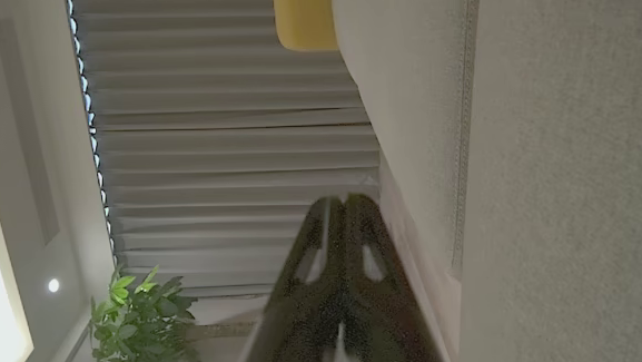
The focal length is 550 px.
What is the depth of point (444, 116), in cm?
80.1
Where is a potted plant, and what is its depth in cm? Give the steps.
Location: (141, 318)
Edges: (91, 343), (186, 334)
Size in pixels = sqrt((186 - 91)^2 + (343 - 334)^2) = 95 px
True size ≈ 50.3 cm
Distance = focal length * true size / size in pixels = 550 * 50.3 / 95 = 291.2 cm
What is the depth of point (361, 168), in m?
3.048
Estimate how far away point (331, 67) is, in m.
2.864
